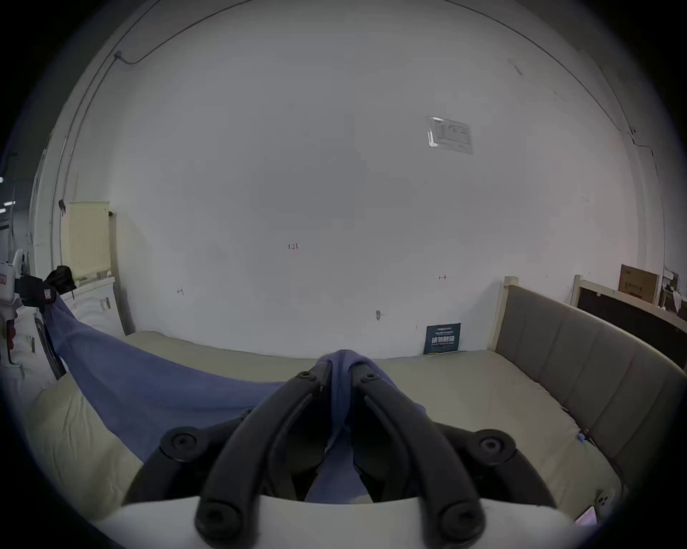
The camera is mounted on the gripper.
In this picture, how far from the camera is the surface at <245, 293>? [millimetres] I'd estimate 802 mm.
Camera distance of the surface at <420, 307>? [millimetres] It's about 808 mm away.
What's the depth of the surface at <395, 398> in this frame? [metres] 0.069 m from the camera.
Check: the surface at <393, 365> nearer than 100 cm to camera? Yes
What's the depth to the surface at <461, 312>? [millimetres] It's roughly 810 mm from the lens.
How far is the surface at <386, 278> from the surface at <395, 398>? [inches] About 28.9 in, straight-line.
